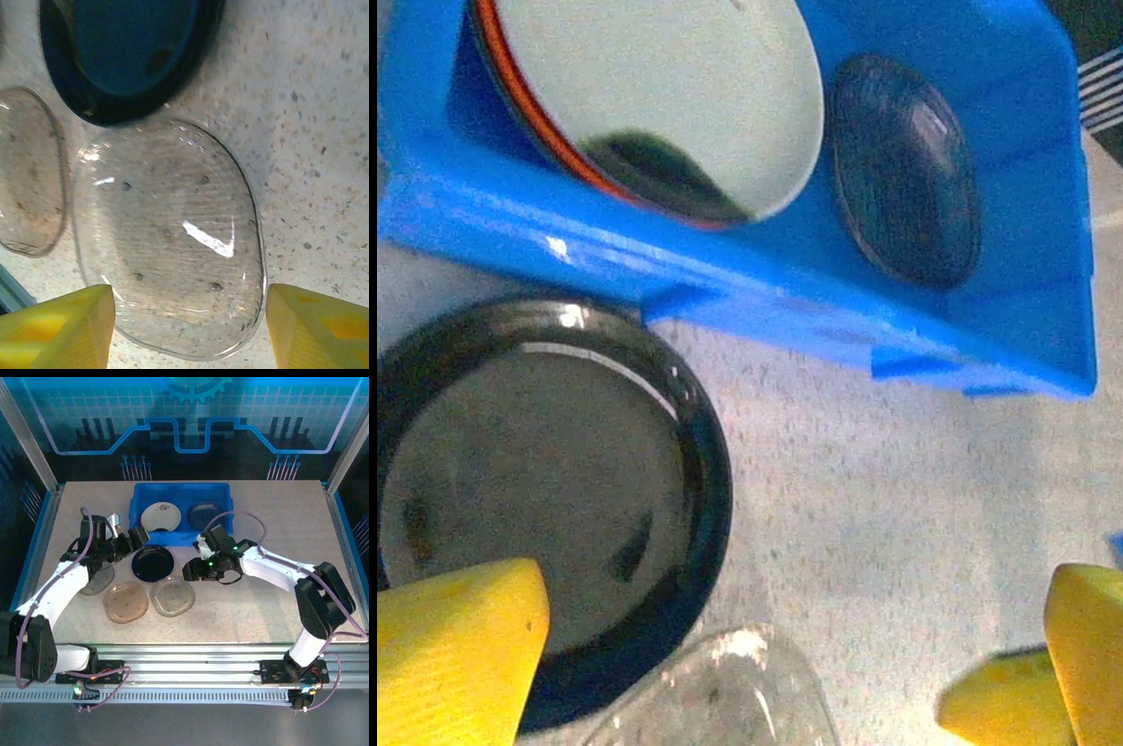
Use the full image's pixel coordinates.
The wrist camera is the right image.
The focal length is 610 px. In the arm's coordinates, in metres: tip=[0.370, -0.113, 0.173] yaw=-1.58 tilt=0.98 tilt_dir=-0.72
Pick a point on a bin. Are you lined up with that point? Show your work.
Bin: pixel (755, 289)
Going straight down, the gripper lands at: (471, 539)
Offset right in the picture ≈ 0.045 m
Offset up in the picture ≈ 0.077 m
Picture right, in the arm's axes = (cos(yaw), sin(yaw)) = (cos(-1.58), sin(-1.58)) = (-0.009, -1.000)
Picture up, in the arm's axes = (-sin(yaw), cos(yaw)) = (1.000, -0.009)
Move = offset right * picture right + offset up * picture up = 0.045 * (-0.009, -1.000) + 0.077 * (1.000, -0.009) = (0.077, -0.046) m
New position = tip + move = (0.370, -0.113) + (0.077, -0.046) = (0.447, -0.159) m
Length of the move = sqrt(0.077^2 + (-0.046)^2) = 0.090 m
Lined up (within 0.02 m)? 0.090 >= 0.02, so no
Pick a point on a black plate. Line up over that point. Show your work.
Black plate: pixel (508, 497)
Going straight down, the gripper lands at: (471, 539)
Offset right in the picture ≈ 0.011 m
Offset up in the picture ≈ 0.014 m
Picture right, in the arm's axes = (cos(yaw), sin(yaw)) = (cos(-1.58), sin(-1.58)) = (-0.009, -1.000)
Picture up, in the arm's axes = (-sin(yaw), cos(yaw)) = (1.000, -0.009)
Move = offset right * picture right + offset up * picture up = 0.011 * (-0.009, -1.000) + 0.014 * (1.000, -0.009) = (0.014, -0.011) m
New position = tip + move = (0.370, -0.113) + (0.014, -0.011) = (0.384, -0.124) m
Length of the move = sqrt(0.014^2 + (-0.011)^2) = 0.018 m
Lined up to begin with (within 0.02 m)? 0.018 < 0.02, so yes
